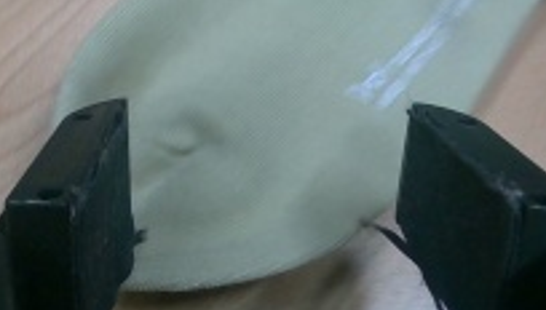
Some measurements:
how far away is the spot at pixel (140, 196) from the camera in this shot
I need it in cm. The spot at pixel (140, 196) sits about 11 centimeters away.
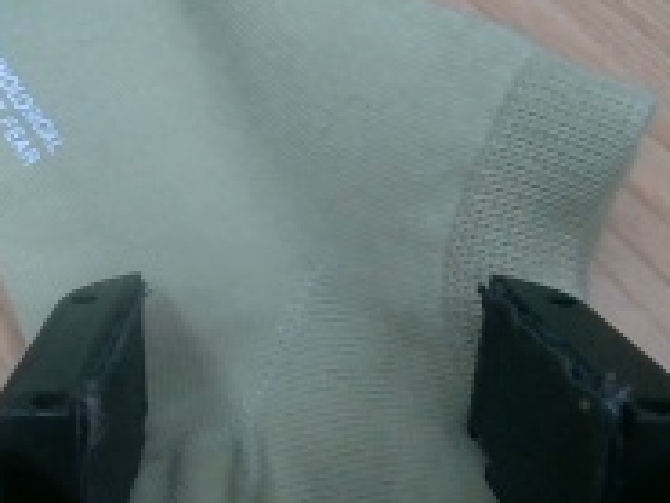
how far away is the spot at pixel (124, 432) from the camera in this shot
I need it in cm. The spot at pixel (124, 432) sits about 8 centimeters away.
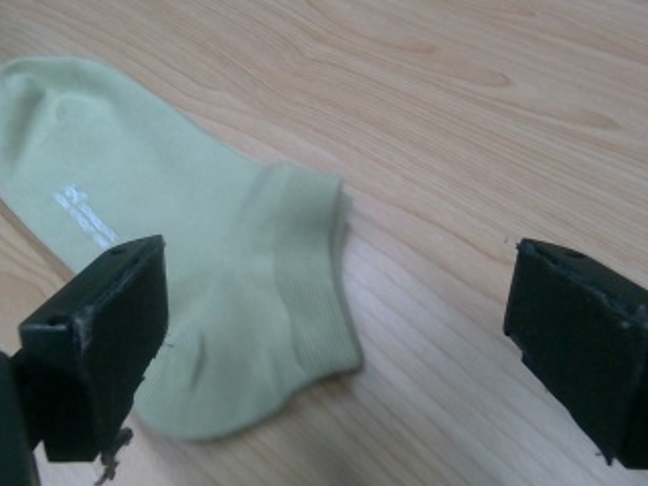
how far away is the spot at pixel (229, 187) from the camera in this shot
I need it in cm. The spot at pixel (229, 187) sits about 16 centimeters away.
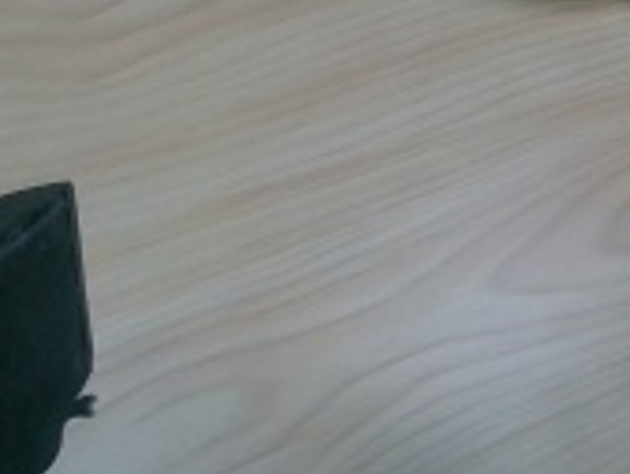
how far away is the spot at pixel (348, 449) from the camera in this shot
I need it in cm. The spot at pixel (348, 449) sits about 14 centimeters away.
